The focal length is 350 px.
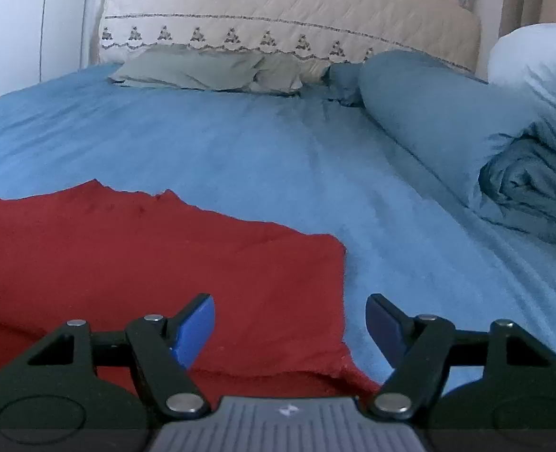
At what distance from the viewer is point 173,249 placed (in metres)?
0.29

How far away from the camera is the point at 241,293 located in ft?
0.82

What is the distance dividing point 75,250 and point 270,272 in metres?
0.17

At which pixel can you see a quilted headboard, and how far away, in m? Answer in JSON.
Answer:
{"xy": [282, 9], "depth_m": 1.331}

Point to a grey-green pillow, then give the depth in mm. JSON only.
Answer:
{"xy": [206, 71], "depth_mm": 1100}

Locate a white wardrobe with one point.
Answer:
(16, 14)

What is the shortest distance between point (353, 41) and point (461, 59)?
60.8 centimetres

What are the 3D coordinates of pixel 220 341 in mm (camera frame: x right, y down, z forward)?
(-35, 70, 206)

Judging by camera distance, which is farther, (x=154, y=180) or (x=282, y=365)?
(x=154, y=180)

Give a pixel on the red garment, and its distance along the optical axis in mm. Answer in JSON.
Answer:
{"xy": [92, 256], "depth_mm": 258}

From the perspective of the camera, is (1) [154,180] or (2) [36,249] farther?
(1) [154,180]

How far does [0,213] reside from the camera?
0.946ft

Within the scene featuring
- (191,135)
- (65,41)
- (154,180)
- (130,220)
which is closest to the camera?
(130,220)

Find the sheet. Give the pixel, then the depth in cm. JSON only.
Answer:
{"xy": [282, 152], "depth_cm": 58.7}

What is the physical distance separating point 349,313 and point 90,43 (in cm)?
157.4

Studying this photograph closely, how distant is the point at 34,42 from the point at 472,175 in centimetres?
172.3

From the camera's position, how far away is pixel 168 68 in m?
1.08

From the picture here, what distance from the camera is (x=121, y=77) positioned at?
1010mm

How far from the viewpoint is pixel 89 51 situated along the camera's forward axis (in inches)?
49.20

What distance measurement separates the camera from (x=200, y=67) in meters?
1.10

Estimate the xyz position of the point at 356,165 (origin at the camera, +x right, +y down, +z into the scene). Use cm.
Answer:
(12.5, -9.8, 55.5)

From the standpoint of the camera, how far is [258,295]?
25.2 cm
